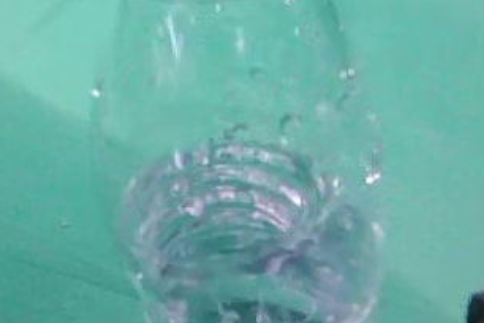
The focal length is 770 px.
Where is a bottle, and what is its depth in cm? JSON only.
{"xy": [236, 312], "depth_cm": 14.1}
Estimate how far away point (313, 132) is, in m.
0.31
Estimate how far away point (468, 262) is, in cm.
25.8
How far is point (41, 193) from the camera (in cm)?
31.5
